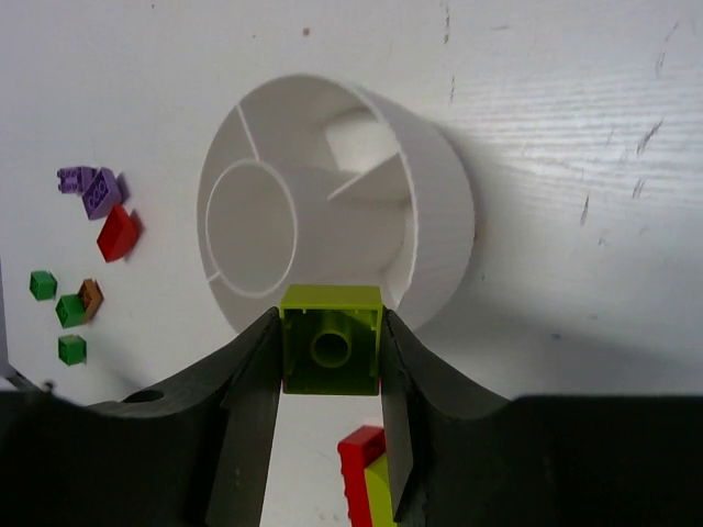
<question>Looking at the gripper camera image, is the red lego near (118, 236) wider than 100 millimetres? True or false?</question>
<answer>False</answer>
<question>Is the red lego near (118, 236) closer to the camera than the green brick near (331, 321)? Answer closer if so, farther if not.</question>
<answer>Farther</answer>
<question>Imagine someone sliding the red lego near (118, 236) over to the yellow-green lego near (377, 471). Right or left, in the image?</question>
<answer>Right</answer>
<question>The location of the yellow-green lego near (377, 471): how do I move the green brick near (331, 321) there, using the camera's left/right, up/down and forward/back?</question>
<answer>Right by 23 millimetres / down by 118 millimetres / forward by 151 millimetres</answer>
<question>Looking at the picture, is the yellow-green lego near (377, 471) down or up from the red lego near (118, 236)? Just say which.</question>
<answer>Down</answer>
